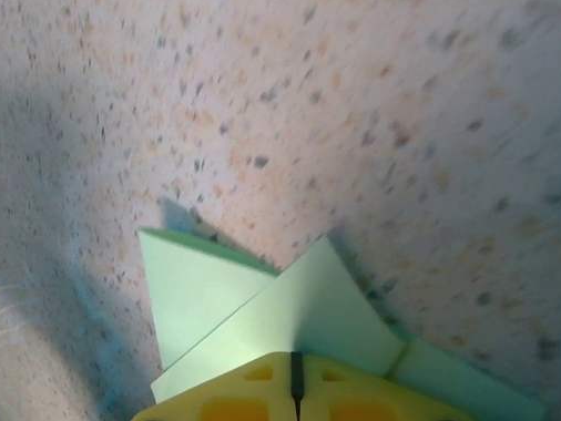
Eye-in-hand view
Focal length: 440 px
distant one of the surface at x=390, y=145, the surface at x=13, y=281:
The surface at x=13, y=281
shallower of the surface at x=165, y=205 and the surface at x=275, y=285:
The surface at x=275, y=285
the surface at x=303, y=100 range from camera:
7.5 cm
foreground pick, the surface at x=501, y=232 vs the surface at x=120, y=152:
The surface at x=501, y=232
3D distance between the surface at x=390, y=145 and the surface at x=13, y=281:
25.9 cm
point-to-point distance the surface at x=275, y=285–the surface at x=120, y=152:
6.5 cm
